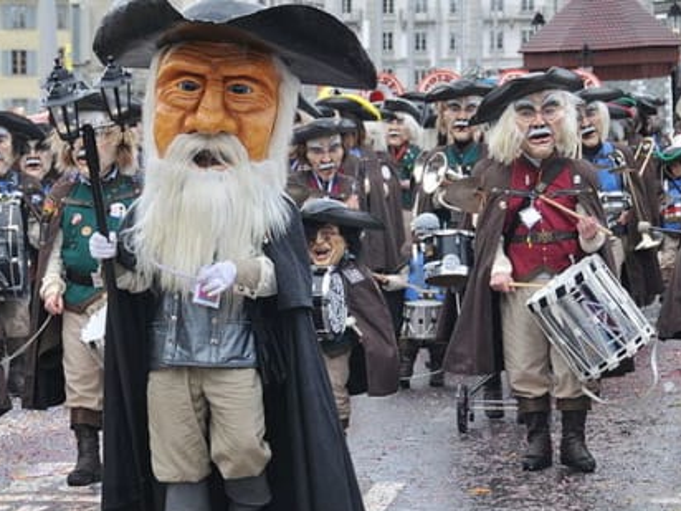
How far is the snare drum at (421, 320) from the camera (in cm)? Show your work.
Endpoints: (421, 299), (421, 341)
Physical size ≈ 31.0 cm
Size in the image = 341 − 299 = 42 px
Focal length ≈ 1900 px
Distance = focal length × physical size ÷ size in the image = 1900 × 31.0 ÷ 42 = 1402.4 cm
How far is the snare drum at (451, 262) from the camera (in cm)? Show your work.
Endpoints: (448, 229), (448, 288)
Physical size ≈ 34.7 cm
Size in the image = 288 − 229 = 59 px
Distance = focal length × physical size ÷ size in the image = 1900 × 34.7 ÷ 59 = 1117.5 cm
